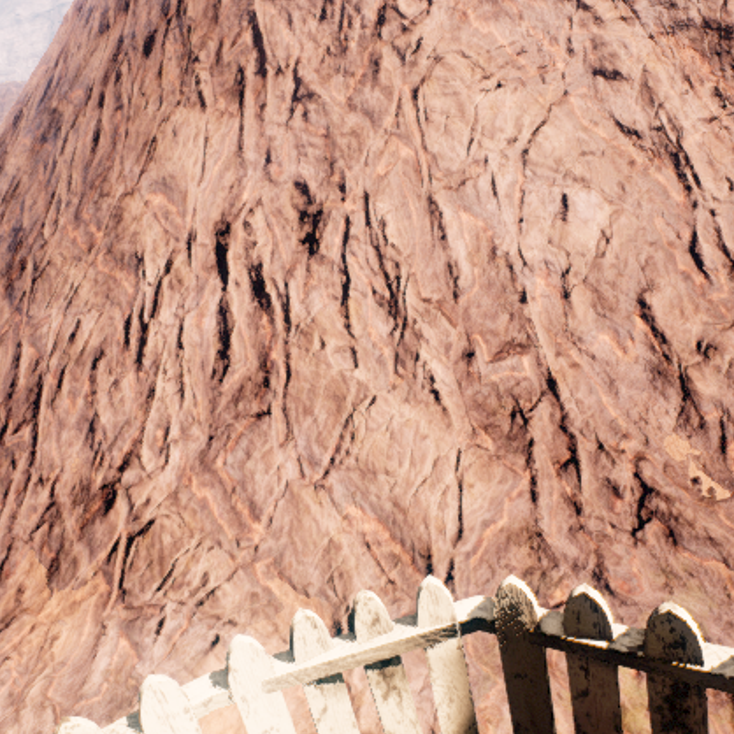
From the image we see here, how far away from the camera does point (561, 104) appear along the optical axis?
4091 millimetres

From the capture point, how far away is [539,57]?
4.21 metres

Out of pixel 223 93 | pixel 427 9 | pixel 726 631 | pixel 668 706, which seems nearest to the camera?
pixel 668 706

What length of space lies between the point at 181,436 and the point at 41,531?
1425mm

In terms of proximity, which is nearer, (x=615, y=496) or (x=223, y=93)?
(x=615, y=496)

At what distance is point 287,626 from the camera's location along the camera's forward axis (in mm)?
3041

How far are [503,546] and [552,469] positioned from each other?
21.1 inches

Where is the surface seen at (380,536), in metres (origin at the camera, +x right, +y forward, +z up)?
(0.07, 3.27, -1.01)

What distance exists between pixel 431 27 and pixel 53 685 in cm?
522

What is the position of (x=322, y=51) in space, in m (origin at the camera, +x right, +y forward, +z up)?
(-0.39, 4.87, 2.59)

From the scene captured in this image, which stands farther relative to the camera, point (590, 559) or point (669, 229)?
point (669, 229)

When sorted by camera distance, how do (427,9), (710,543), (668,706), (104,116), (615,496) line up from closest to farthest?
(668,706) → (710,543) → (615,496) → (427,9) → (104,116)

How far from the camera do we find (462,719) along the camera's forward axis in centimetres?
195

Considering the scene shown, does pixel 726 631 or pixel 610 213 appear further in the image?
pixel 610 213

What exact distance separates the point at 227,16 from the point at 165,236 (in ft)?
7.53

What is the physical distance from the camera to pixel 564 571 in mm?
2929

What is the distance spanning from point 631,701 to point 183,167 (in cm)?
518

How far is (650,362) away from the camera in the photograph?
343cm

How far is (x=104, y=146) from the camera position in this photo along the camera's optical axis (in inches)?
241

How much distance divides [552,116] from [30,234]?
18.4ft

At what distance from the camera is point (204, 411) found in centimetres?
408

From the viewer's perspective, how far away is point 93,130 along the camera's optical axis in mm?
6421

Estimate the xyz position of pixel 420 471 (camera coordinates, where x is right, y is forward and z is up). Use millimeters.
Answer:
(319, 3445, -654)
